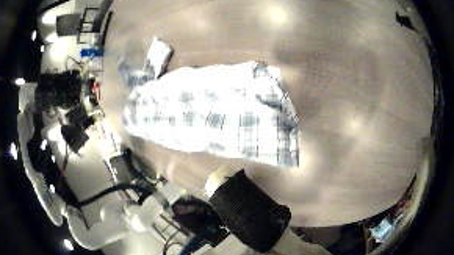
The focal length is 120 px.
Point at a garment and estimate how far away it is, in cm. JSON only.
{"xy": [226, 110], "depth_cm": 22.1}
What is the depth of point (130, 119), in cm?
33.1
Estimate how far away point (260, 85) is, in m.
0.183
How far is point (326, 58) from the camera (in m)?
0.145
